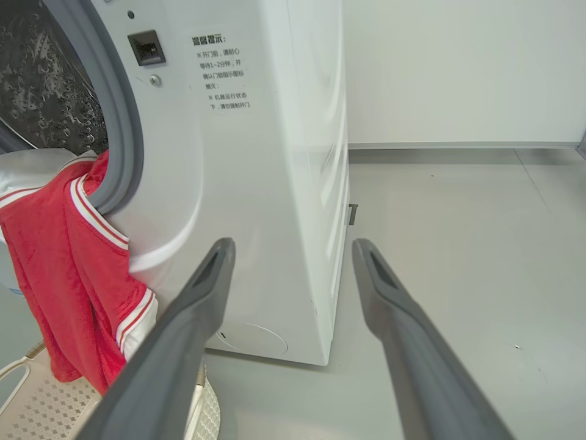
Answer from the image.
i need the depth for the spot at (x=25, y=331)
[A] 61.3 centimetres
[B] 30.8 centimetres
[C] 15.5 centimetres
A
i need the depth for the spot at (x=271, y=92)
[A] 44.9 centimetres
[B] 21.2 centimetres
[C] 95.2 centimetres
B
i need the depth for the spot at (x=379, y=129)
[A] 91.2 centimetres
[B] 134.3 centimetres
A
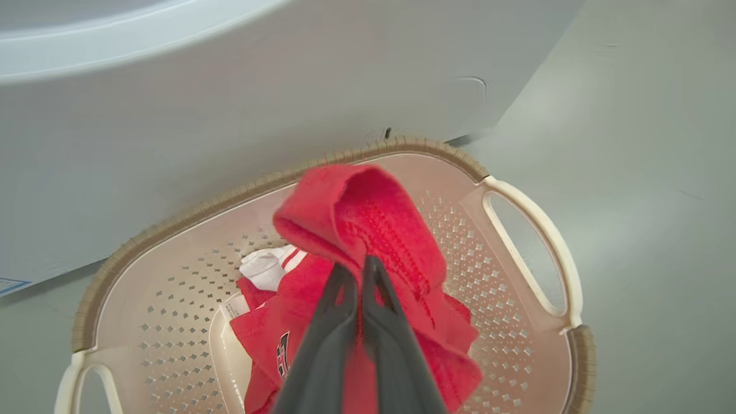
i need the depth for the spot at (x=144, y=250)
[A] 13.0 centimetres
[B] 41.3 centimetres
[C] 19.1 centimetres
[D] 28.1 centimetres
C
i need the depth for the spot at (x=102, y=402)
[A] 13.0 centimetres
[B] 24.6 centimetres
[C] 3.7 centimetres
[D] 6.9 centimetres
B
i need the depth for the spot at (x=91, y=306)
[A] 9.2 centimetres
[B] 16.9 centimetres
B
